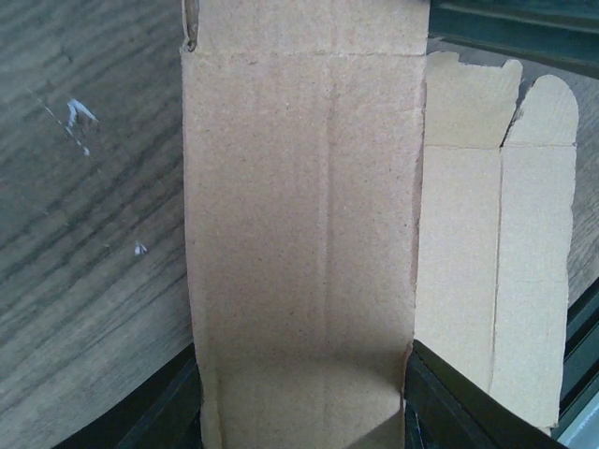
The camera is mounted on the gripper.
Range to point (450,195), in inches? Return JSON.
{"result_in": 8.1}
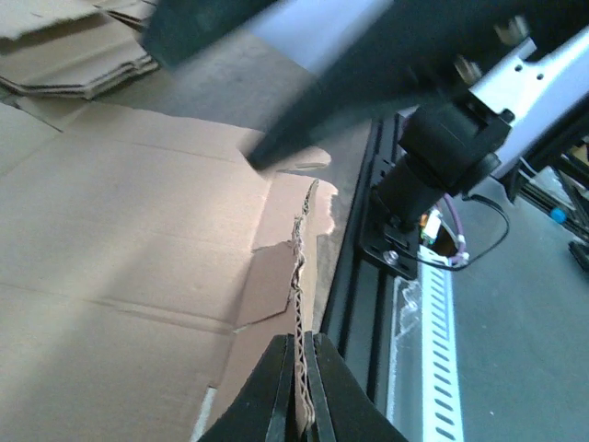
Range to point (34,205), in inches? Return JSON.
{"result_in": 9.2}
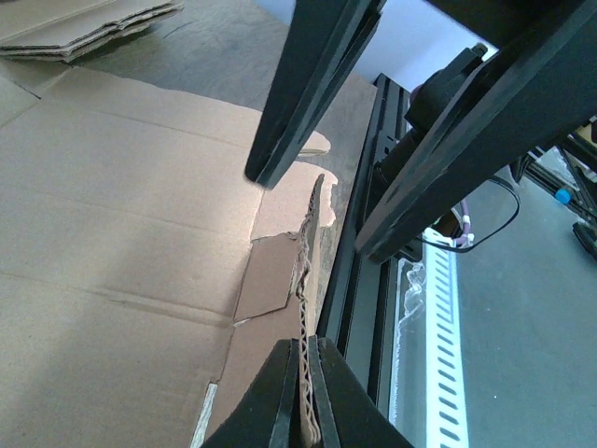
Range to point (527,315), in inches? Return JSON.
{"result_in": 15.4}
